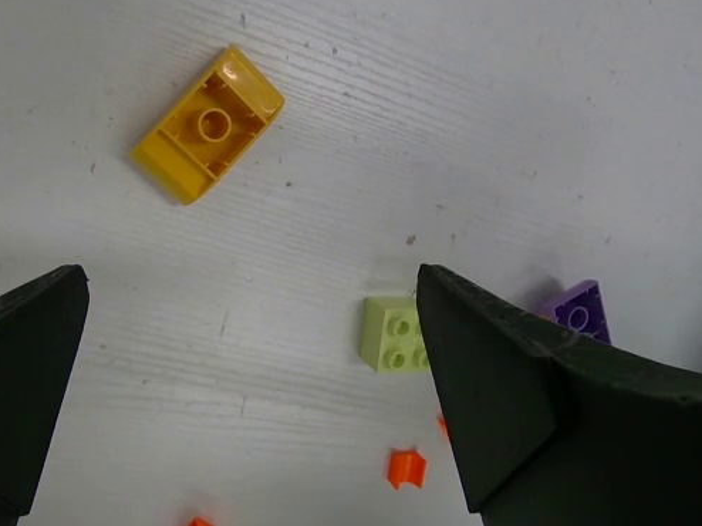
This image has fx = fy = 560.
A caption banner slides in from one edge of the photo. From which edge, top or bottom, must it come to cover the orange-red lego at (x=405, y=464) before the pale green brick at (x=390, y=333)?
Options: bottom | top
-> bottom
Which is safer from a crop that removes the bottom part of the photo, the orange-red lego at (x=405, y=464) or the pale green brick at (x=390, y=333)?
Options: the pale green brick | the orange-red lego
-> the pale green brick
